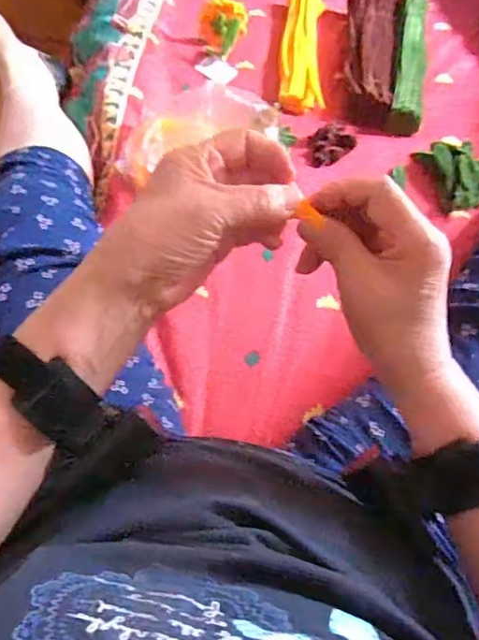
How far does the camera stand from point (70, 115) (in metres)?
0.82

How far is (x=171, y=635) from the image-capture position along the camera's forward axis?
0.609ft

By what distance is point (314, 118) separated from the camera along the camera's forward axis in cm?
83.0

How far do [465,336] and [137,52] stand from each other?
64.7 centimetres

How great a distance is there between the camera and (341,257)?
0.32 metres

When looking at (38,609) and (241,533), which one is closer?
(38,609)

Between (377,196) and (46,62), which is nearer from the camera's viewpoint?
(377,196)

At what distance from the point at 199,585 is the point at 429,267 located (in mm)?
201

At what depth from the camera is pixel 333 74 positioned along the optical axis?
912 mm

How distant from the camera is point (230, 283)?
2.235ft

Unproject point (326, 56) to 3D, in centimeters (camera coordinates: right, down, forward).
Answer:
(13.9, -42.1, 92.3)

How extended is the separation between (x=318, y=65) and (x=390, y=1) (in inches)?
6.92

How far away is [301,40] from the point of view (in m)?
0.90

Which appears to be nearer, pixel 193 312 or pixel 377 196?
pixel 377 196

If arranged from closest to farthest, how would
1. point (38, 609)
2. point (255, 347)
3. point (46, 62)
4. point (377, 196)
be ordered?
point (38, 609) < point (377, 196) < point (255, 347) < point (46, 62)

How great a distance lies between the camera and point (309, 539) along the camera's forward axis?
0.29 metres

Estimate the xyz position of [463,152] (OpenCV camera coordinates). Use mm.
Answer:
(300, -223, 771)

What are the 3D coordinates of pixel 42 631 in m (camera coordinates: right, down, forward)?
(-0.067, 0.106, 0.172)

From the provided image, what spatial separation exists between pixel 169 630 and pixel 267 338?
45.3 centimetres

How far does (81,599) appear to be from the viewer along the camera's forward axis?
0.20 meters

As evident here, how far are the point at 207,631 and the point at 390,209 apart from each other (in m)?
0.23

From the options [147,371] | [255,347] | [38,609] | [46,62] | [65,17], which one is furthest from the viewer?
[65,17]

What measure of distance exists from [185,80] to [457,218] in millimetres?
465
